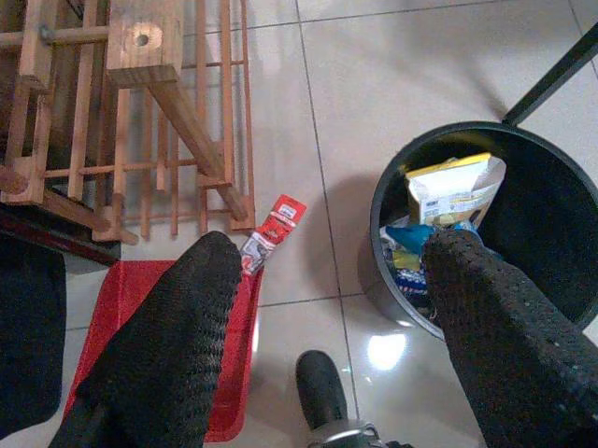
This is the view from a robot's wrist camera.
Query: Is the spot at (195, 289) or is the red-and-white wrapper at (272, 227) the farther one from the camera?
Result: the red-and-white wrapper at (272, 227)
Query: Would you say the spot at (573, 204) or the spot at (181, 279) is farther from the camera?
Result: the spot at (573, 204)
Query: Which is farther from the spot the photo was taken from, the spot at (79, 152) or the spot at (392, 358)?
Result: the spot at (392, 358)
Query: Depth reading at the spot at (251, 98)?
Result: 73.1 centimetres
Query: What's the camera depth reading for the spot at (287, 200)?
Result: 68.2 centimetres
